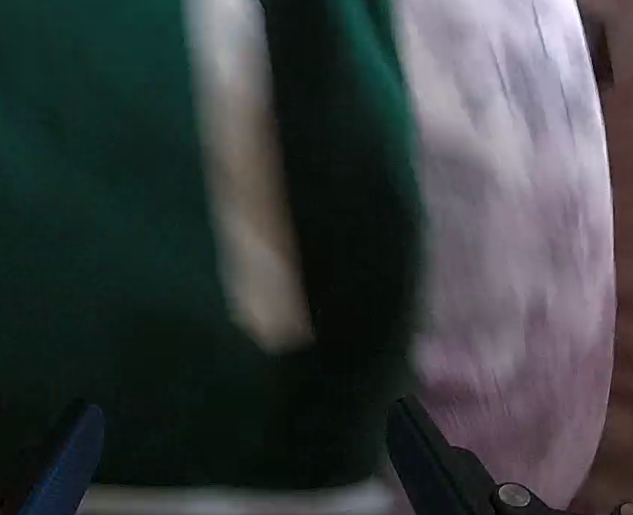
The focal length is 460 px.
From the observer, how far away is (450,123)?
26.8cm

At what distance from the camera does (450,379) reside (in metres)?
0.27

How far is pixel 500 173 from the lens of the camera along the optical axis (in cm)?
28.8

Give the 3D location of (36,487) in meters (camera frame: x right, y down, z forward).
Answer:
(-0.052, 0.044, 0.066)

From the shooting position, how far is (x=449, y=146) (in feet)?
0.88

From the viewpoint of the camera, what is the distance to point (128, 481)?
19.0 cm

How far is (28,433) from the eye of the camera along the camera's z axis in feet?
0.56

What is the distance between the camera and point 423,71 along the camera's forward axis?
259mm

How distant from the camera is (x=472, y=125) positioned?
0.907ft

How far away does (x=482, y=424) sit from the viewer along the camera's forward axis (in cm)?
29.0

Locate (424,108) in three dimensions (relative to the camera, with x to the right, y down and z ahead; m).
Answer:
(0.067, -0.090, 0.259)
